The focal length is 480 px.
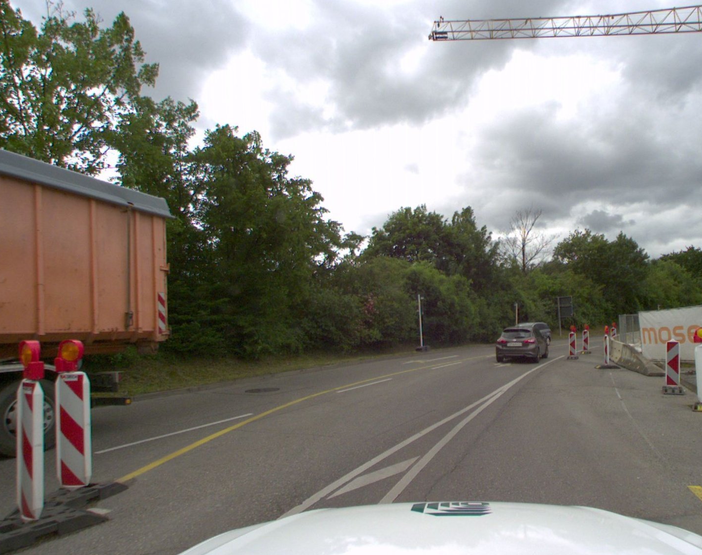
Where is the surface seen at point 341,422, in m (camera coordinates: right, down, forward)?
(-0.11, 2.32, 7.76)

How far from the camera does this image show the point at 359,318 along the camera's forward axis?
2299 cm

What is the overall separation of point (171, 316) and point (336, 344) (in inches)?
578

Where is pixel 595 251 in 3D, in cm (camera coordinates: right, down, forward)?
(2747, -304, 4995)

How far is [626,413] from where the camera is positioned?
7296 mm

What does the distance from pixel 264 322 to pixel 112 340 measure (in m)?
9.76

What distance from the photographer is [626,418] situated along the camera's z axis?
22.5ft

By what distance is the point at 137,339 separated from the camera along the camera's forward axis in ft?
30.0

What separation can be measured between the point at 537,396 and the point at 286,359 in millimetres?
11761

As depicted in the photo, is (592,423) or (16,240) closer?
(592,423)

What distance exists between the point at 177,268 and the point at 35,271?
7.59 feet

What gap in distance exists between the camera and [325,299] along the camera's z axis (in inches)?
851

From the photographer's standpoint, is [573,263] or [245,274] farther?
[573,263]

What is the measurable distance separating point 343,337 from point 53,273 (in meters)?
15.1

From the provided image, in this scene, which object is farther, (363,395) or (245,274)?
(245,274)

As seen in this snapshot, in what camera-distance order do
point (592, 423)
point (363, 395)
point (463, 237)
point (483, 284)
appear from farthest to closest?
point (463, 237) → point (483, 284) → point (363, 395) → point (592, 423)

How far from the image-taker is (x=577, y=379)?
1256cm

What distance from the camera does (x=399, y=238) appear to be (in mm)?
37687

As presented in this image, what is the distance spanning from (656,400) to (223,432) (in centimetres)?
803

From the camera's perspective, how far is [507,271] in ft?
122

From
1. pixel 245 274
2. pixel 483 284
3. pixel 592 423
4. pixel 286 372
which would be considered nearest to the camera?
pixel 592 423

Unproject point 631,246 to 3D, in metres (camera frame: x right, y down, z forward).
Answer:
(31.27, -3.60, 48.88)

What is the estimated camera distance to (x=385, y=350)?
82.8 ft
